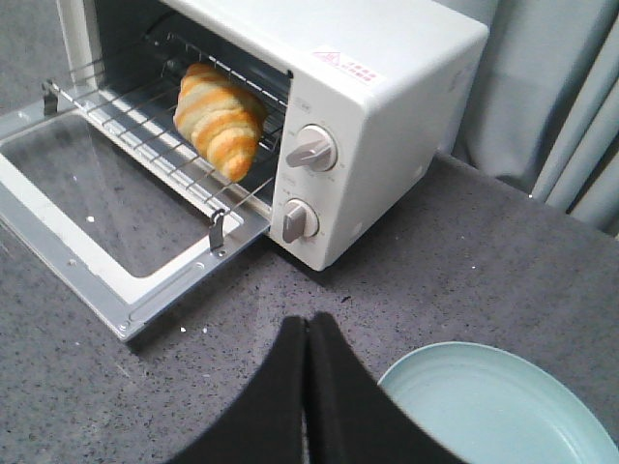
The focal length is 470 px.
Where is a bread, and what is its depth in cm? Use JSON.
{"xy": [220, 116], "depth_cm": 42.0}
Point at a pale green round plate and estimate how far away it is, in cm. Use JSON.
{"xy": [486, 403], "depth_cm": 40.0}
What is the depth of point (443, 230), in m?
0.547
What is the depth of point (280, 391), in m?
0.079
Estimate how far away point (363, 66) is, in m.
0.341
